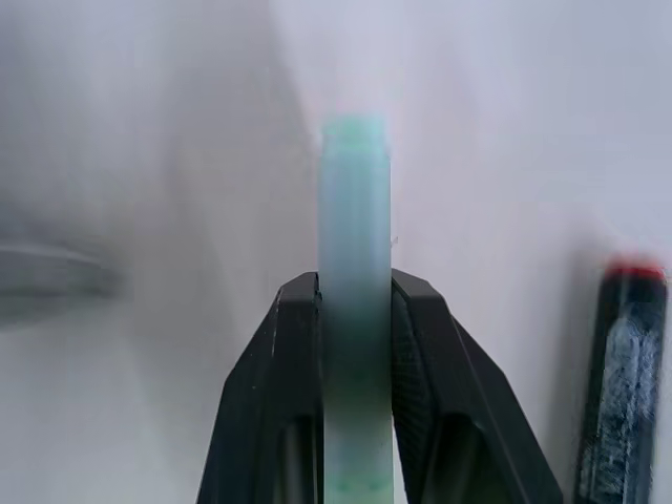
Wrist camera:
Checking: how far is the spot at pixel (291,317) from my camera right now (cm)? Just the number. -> 7.1
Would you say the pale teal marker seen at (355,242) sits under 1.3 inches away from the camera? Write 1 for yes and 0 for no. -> 0
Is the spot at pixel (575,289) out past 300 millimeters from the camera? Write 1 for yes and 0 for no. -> 0
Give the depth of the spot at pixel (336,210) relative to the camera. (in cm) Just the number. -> 8.3
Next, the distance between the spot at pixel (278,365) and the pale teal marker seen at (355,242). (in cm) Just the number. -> 3.0
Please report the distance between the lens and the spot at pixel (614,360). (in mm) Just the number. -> 132
